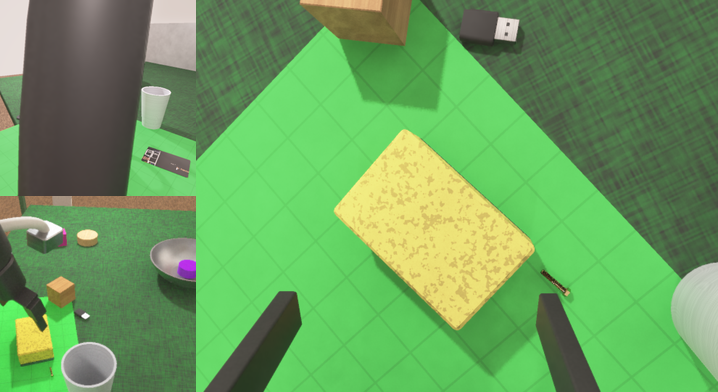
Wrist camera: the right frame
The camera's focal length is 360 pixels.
more remote of the spot at (314, 357) and the sponge located at (434, 229)	the spot at (314, 357)
more remote of the spot at (533, 203) and the spot at (499, 284)	the spot at (533, 203)
true distance the spot at (580, 335) to the USB stick located at (487, 28)	0.175m
distance between the bolt located at (556, 283) and the sponge located at (434, 229)	0.075m
camera-to-USB stick located at (487, 28) distance	0.196m
distance camera to the bolt located at (556, 283)	0.197m
range to the spot at (604, 297)	0.198m
